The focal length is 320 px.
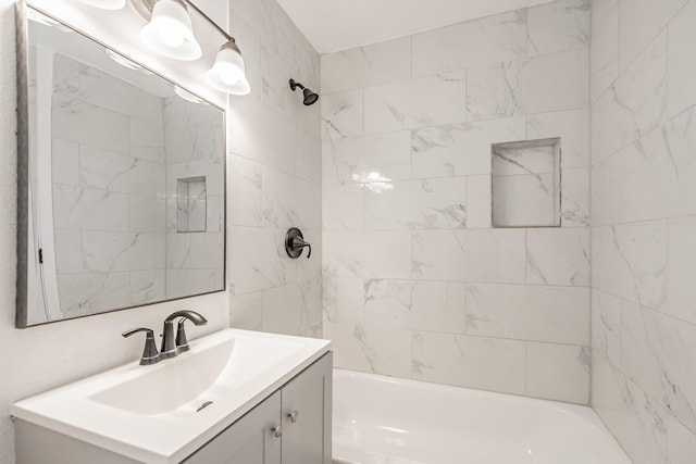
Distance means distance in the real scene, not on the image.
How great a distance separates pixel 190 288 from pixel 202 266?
10cm

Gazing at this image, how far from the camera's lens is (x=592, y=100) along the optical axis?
167cm

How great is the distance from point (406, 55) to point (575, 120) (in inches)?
42.2

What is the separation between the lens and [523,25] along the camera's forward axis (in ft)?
5.94

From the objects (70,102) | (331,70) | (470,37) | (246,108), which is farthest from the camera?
(331,70)

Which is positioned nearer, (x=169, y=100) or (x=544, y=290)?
(x=169, y=100)

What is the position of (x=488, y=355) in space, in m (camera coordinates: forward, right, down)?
(1.88, 0.84, 0.74)

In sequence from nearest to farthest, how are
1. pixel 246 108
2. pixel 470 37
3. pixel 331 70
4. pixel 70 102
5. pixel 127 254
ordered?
pixel 70 102 < pixel 127 254 < pixel 246 108 < pixel 470 37 < pixel 331 70

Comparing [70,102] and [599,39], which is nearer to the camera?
[70,102]

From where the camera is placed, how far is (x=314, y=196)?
2.17 metres

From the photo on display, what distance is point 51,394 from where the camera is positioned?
784 mm

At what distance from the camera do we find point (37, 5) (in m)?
0.80

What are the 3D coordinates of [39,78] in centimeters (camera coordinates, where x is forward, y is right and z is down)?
(80, -78, -39)

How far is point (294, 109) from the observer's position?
1.95m

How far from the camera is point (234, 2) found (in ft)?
4.85

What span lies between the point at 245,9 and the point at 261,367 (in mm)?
1640

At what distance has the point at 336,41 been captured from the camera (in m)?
2.13

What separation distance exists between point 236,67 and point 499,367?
2058 millimetres

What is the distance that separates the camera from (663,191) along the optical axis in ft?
3.51

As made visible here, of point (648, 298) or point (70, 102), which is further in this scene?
point (648, 298)

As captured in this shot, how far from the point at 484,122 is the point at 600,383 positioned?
151cm

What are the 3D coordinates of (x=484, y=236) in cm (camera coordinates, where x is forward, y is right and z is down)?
(188, 81, 3)

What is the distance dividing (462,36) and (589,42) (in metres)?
0.67
